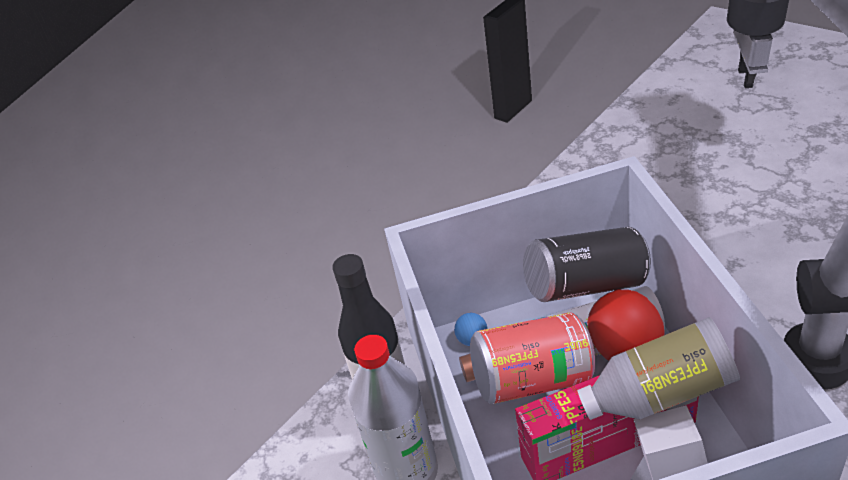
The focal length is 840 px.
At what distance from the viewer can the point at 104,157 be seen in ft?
8.80

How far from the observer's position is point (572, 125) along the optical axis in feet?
7.99

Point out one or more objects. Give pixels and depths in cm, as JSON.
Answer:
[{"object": "ball", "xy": [468, 327], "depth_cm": 98.5}]

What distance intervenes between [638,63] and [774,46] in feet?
4.12

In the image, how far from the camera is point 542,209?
3.160ft

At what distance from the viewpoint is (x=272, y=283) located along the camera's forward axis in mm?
2130

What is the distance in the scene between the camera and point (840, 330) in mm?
854

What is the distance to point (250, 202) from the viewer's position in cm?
239.4

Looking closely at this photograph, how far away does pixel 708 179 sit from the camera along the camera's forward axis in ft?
3.85

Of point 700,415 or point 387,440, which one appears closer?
point 387,440

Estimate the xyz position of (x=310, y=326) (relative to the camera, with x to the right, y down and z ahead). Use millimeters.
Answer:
(-270, 206, 2000)

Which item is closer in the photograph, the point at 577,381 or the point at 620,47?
the point at 577,381

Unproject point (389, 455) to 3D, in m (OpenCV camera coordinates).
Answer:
(-0.034, 0.212, 0.824)

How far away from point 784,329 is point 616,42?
1934mm

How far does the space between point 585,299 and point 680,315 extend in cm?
13.7

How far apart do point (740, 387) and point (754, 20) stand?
19.19 inches

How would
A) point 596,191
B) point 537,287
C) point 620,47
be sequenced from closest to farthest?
point 537,287
point 596,191
point 620,47

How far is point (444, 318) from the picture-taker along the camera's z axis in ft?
3.40
